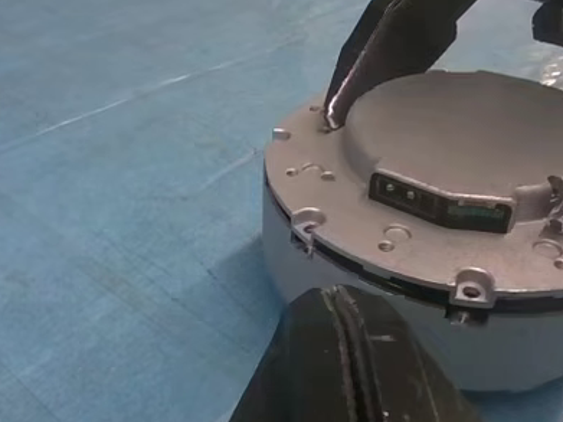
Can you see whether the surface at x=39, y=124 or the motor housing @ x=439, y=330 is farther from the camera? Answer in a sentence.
Between the surface at x=39, y=124 and the motor housing @ x=439, y=330, the object deeper in the scene is the surface at x=39, y=124.
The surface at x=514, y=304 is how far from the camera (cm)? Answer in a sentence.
The surface at x=514, y=304 is at a depth of 10.2 cm.
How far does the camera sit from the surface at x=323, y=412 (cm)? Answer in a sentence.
The z-distance from the camera to the surface at x=323, y=412 is 6.1 cm.
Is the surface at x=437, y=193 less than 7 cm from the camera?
Nope
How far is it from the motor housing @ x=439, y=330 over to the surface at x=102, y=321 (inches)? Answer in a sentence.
The motor housing @ x=439, y=330 and the surface at x=102, y=321 are 3.3 in apart.
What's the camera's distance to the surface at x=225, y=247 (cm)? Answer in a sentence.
The camera sees the surface at x=225, y=247 at a depth of 16.8 cm.
